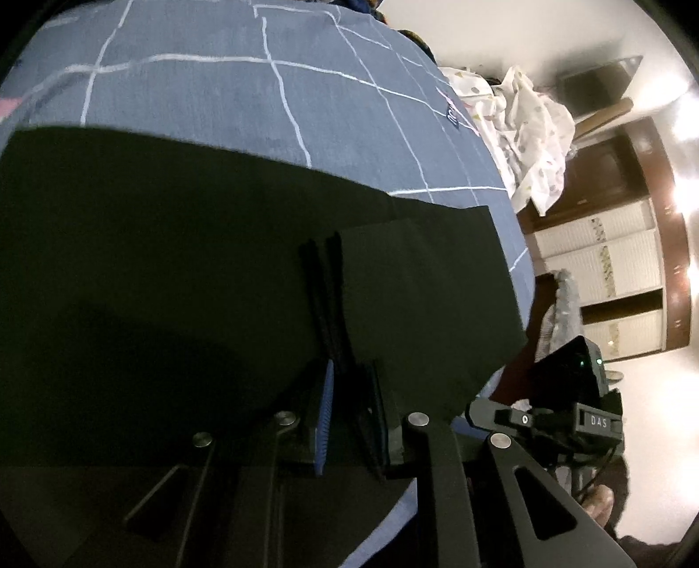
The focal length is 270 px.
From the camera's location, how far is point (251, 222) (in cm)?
11.2

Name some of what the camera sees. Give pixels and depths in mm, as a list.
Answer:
- blue checked bedsheet (242, 101): 121 mm

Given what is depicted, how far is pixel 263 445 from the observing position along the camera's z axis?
61 mm

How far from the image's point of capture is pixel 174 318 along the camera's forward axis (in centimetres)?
8.4

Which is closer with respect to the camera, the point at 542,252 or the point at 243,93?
the point at 243,93

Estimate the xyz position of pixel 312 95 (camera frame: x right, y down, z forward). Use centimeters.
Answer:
(-2.6, -13.4, 15.8)

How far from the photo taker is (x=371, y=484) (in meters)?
0.117

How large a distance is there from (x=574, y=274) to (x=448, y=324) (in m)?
3.971

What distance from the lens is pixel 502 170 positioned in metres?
0.699

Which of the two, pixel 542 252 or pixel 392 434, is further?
pixel 542 252

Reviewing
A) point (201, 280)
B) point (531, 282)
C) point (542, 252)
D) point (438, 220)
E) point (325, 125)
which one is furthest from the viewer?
point (542, 252)

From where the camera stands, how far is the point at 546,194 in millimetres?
745

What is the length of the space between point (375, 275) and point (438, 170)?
16.6 centimetres

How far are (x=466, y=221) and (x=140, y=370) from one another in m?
0.277

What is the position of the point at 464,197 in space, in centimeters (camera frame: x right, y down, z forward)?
(13.0, -9.9, 27.9)

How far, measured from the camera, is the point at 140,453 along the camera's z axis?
0.062 meters

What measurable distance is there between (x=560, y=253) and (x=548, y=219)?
500 mm

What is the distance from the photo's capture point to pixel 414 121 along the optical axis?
0.249 m
